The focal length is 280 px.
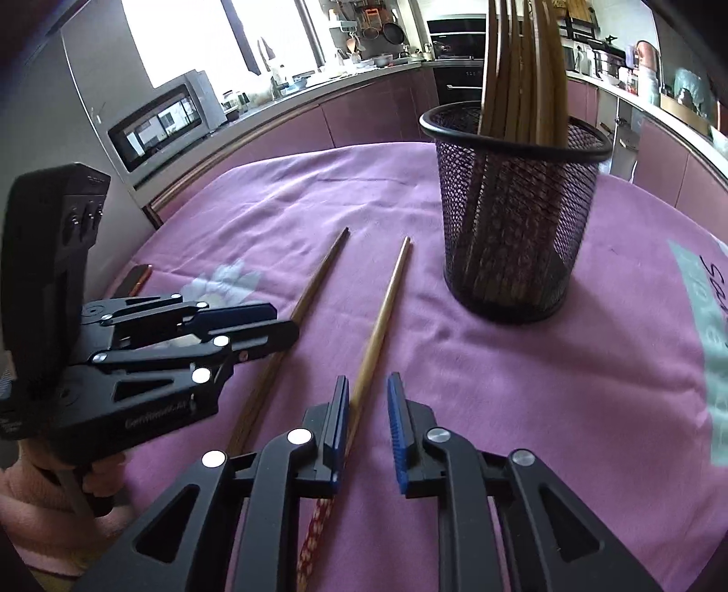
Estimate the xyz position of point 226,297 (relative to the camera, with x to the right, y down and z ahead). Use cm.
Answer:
(-11.3, -1.4, 20.7)

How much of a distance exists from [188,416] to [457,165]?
0.135 meters

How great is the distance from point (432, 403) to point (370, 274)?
9.4 centimetres

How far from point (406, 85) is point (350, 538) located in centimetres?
207.4

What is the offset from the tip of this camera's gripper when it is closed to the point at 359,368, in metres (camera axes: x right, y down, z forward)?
(-0.004, -0.010, 0.010)

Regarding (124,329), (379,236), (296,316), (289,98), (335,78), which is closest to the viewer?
(124,329)

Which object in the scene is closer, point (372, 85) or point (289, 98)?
point (289, 98)

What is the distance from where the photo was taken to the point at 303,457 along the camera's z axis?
0.234 feet

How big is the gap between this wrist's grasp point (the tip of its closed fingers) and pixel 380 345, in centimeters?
2.7

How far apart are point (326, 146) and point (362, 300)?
97.9 cm

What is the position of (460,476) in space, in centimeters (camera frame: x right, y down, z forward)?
(2.4, 4.2, 6.1)

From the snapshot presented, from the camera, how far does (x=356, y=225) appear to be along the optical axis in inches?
8.71

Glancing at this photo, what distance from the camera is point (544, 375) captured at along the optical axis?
0.112m

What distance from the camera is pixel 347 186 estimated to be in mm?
272

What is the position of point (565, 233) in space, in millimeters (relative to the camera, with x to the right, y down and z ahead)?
(83, -34, 91)

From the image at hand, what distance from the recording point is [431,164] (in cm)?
25.1

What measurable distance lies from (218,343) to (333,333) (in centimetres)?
6.8

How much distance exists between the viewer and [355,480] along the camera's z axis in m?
0.108

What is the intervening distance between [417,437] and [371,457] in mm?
43

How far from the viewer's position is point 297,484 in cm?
6.4

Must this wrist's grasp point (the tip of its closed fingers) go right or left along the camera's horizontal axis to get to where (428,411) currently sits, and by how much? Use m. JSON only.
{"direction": "right", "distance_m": 0.022}

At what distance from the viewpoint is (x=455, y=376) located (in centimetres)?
12.6

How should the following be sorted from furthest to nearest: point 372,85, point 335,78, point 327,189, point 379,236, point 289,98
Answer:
point 335,78, point 372,85, point 289,98, point 327,189, point 379,236

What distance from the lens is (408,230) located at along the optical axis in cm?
20.2

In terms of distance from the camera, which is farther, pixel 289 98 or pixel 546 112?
pixel 289 98

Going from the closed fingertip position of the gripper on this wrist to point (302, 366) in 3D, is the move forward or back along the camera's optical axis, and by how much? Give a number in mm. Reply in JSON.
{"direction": "forward", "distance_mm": 22}

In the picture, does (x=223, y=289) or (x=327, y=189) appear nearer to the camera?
(x=223, y=289)
